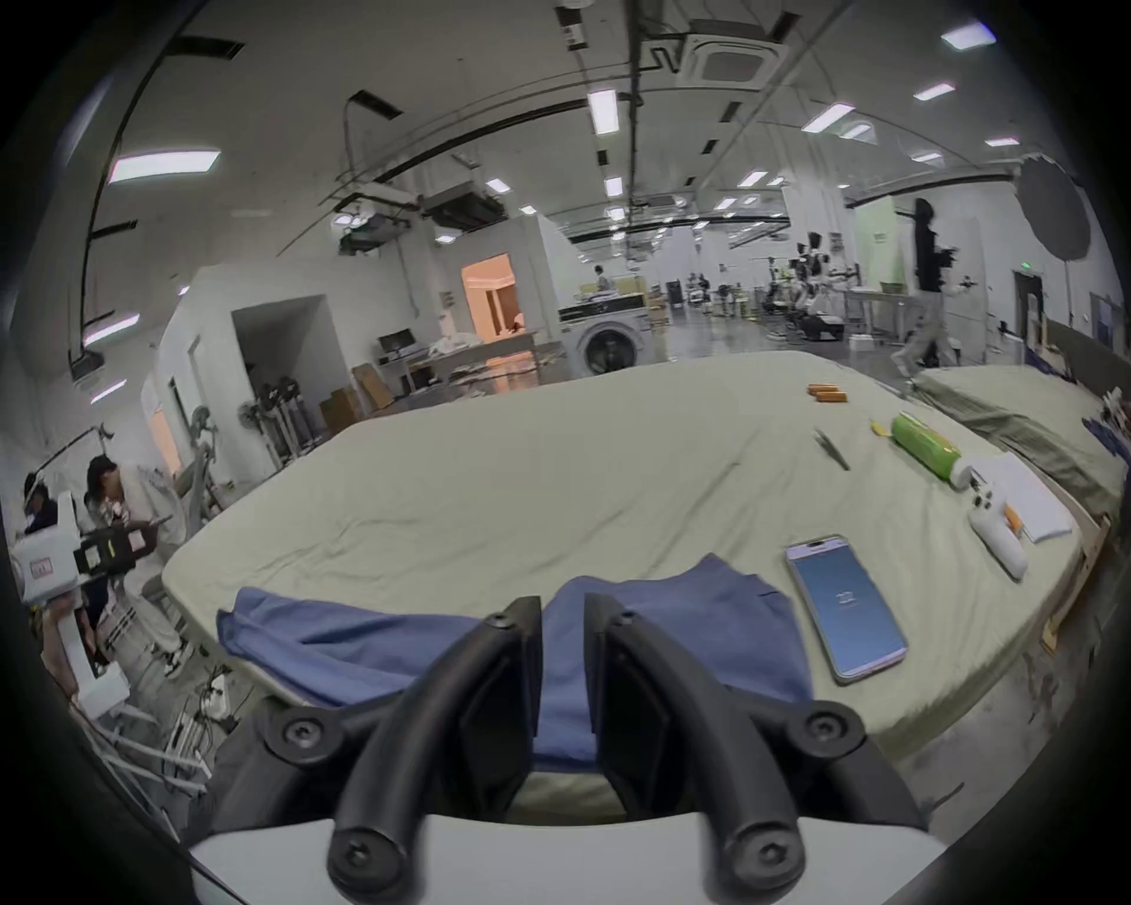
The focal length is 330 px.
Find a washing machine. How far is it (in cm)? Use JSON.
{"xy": [607, 334], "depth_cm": 215.6}
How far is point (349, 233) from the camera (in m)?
4.611
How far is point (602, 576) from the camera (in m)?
0.333
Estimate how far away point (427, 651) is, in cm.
26.6
